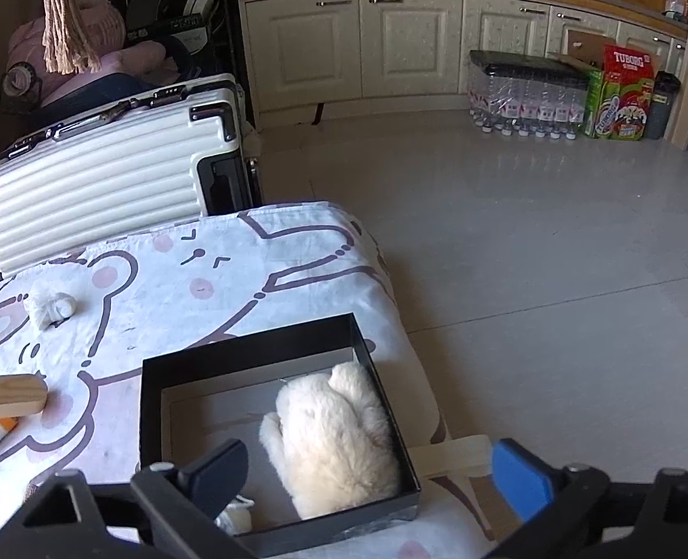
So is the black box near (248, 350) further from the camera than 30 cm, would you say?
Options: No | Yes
Yes
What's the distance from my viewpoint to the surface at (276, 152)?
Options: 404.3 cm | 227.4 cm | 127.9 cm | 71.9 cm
127.9 cm
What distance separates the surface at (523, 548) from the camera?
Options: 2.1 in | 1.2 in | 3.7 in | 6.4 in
2.1 in
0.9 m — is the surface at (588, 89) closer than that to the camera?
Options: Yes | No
No
